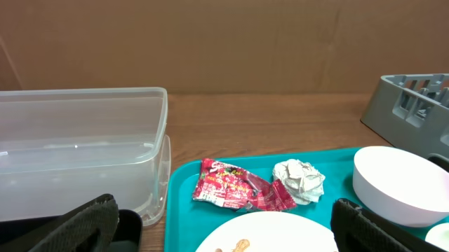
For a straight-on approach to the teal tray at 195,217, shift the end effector 3.7 cm to the left and 15.3 cm down.
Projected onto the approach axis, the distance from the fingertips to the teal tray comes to 13.3 cm.
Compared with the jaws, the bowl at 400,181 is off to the right.
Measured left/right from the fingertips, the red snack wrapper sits 0.6 cm to the right.
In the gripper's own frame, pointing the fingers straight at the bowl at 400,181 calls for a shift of 22.0 cm to the right and 11.5 cm down.
